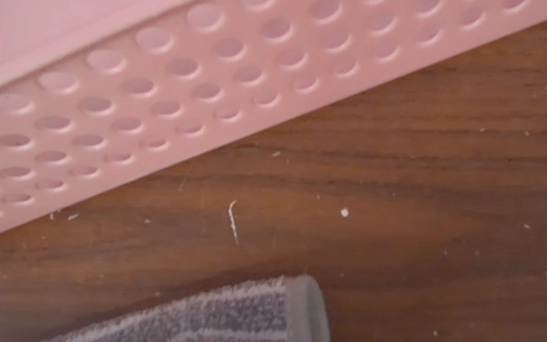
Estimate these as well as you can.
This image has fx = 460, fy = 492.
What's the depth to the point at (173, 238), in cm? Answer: 18.8cm
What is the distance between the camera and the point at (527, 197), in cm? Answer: 15.2cm
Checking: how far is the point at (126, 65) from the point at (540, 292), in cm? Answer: 14.3cm
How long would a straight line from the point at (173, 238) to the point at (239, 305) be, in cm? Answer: 5.4cm
